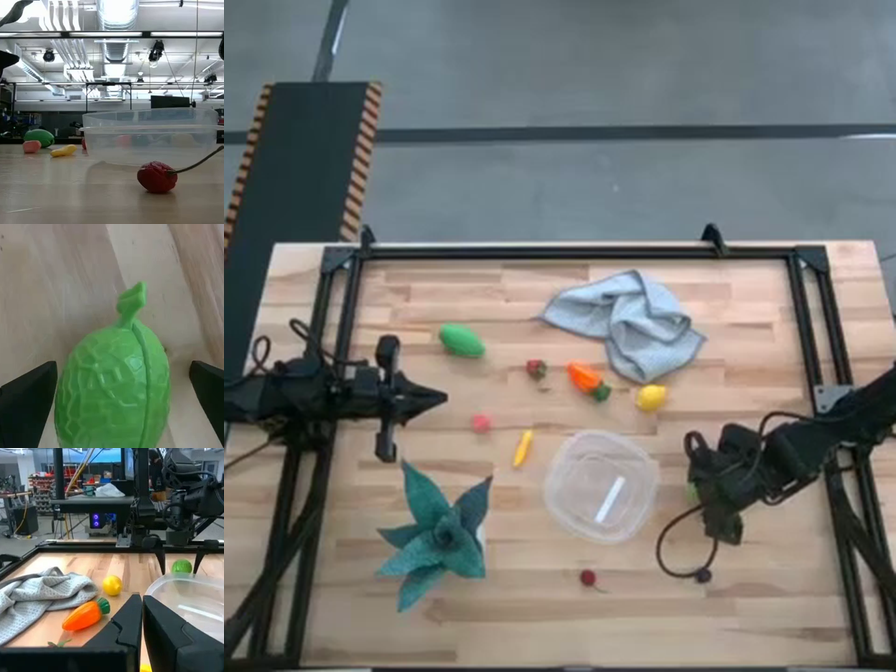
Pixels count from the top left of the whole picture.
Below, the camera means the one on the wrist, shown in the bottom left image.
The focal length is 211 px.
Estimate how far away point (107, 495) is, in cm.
109.0
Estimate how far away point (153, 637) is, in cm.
8.1
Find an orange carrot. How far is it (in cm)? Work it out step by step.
Location: (84, 615)
Edges: (62, 627), (108, 604)
Size in the image = √((108 − 62)² + (627 − 604)²) = 51 px
Actual size ≈ 8.9 cm
Depth = focal length × actual size / size in the image = 211 × 8.9 / 51 = 36.8 cm
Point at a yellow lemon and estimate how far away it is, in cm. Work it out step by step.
Location: (112, 585)
Edges: (112, 575), (112, 596)
Size in the image = 596 − 575 = 21 px
Actual size ≈ 4.5 cm
Depth = focal length × actual size / size in the image = 211 × 4.5 / 21 = 45.2 cm
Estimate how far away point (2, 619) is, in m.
0.382
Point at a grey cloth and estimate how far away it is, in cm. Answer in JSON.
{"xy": [27, 602], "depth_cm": 42.6}
